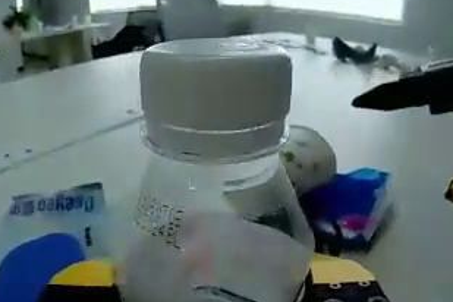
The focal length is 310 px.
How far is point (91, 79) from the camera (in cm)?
78.6
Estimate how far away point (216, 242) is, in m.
0.063
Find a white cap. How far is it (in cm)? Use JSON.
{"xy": [213, 93], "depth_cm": 5.9}
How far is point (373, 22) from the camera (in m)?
1.975
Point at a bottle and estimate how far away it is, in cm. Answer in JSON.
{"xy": [213, 264], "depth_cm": 6.2}
